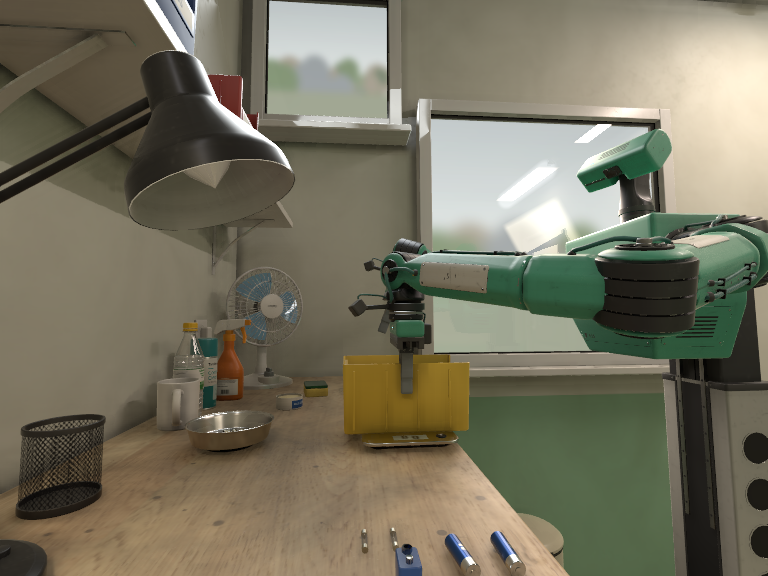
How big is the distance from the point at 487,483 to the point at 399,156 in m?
1.380

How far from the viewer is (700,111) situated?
177.1cm

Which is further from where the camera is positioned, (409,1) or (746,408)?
(409,1)

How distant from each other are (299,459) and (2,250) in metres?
0.503

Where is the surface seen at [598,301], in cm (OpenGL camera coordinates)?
(24.8, -1.6, -44.8)

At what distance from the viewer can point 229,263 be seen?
1460 millimetres

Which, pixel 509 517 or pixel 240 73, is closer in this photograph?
pixel 509 517

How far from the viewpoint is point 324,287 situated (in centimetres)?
156.8

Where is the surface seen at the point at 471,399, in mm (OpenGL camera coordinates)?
(358, -456, -1584)

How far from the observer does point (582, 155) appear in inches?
66.91

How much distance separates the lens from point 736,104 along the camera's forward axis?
178.9cm

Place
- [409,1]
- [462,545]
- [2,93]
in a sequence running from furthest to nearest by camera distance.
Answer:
1. [409,1]
2. [2,93]
3. [462,545]

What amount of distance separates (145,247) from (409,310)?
2.033 feet

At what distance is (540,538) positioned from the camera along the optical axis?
1.310 meters

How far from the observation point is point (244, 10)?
1.628 m

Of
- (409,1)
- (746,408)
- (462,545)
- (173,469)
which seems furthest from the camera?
(409,1)

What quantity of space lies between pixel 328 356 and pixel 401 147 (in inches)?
36.29

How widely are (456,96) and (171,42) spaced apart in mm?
1439

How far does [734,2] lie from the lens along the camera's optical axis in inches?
71.91

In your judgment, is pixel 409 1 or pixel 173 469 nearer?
pixel 173 469

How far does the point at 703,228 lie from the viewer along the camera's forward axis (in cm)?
69.0

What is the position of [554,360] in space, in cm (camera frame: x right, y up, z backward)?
(68.0, -28.9, -154.7)

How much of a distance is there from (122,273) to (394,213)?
41.36 inches
